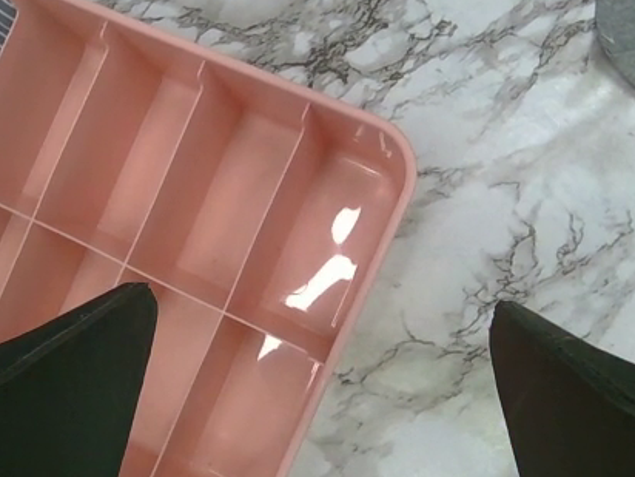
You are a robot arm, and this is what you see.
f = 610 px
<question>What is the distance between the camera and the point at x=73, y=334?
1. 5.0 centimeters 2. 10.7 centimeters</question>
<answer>2.</answer>
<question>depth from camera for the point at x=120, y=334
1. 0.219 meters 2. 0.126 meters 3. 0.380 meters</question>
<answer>2.</answer>
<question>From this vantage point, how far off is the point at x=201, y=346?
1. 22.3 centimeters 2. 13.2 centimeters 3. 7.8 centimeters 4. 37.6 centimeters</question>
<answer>4.</answer>
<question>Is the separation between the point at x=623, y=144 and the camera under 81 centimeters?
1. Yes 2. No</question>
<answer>1.</answer>
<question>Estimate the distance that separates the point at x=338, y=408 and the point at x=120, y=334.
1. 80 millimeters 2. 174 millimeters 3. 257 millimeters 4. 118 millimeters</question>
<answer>3.</answer>
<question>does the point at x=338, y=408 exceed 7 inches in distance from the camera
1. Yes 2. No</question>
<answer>1.</answer>
